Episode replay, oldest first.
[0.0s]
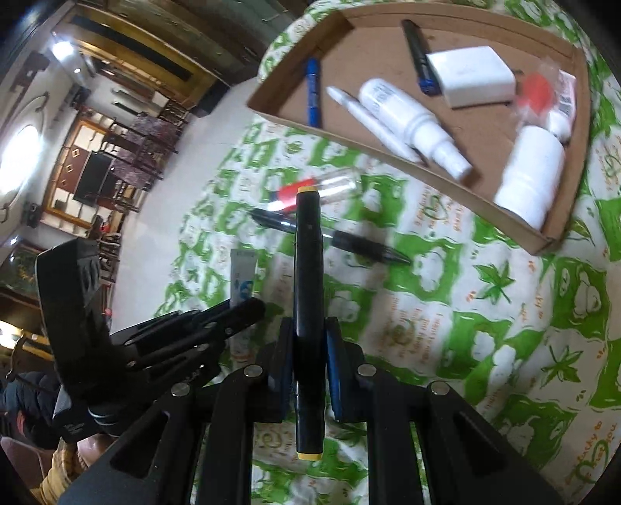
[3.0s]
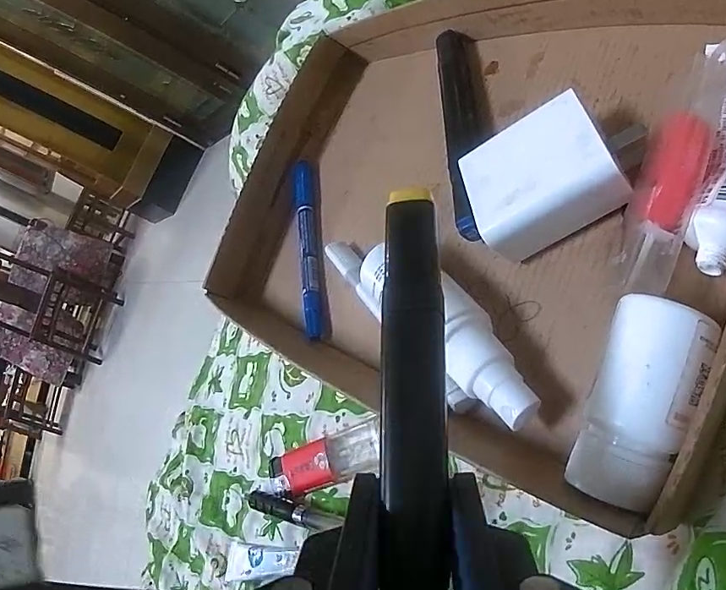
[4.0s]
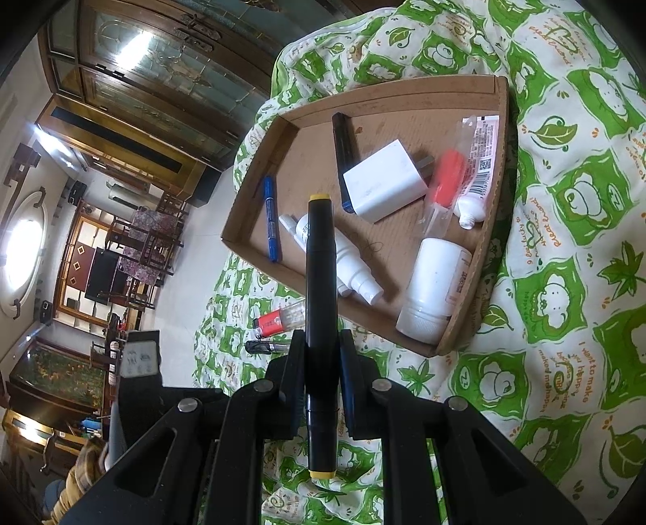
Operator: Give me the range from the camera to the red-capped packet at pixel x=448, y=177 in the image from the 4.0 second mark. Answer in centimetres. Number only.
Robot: 14.2
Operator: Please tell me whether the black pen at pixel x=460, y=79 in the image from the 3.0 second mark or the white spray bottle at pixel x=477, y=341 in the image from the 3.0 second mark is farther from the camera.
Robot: black pen
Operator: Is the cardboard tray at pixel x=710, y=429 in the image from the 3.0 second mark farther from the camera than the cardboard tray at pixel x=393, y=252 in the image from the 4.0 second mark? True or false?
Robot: False
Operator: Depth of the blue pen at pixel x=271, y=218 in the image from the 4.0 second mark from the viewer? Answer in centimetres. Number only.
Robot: 29.6
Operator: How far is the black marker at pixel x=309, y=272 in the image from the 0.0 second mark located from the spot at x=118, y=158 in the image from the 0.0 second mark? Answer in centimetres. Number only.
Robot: 326.2
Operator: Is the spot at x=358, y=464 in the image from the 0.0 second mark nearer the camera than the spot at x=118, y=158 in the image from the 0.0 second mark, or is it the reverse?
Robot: spot at x=358, y=464 in the image from the 0.0 second mark
